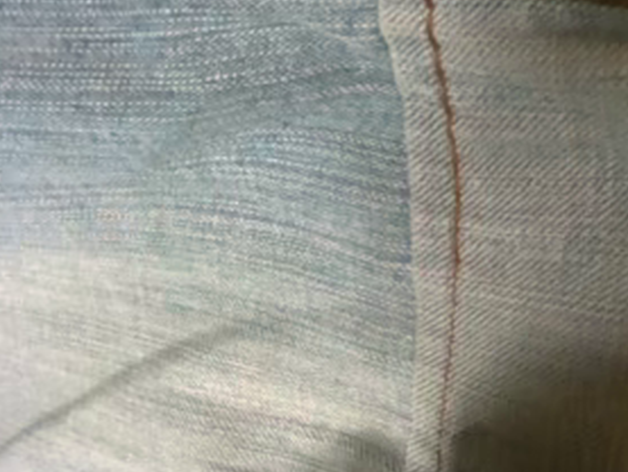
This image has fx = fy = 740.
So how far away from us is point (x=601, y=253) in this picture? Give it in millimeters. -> Roughly 95 mm from the viewpoint.
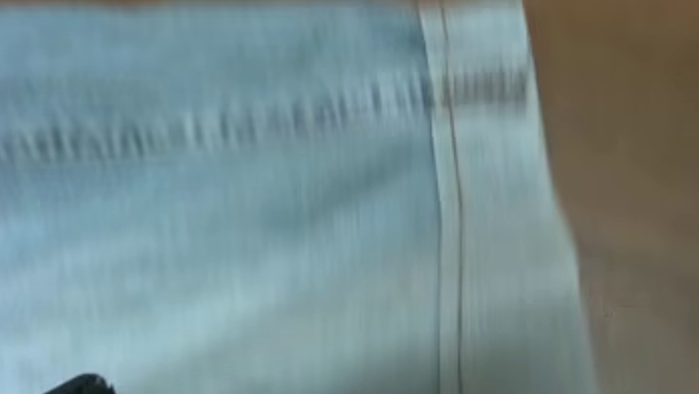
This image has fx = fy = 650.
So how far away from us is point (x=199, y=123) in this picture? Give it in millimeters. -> Roughly 242 mm from the viewpoint.
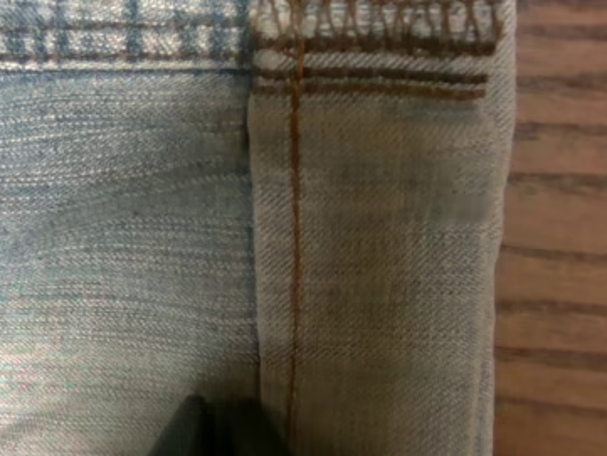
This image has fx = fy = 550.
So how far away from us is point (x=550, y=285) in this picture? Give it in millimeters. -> Roughly 101 mm from the viewpoint.
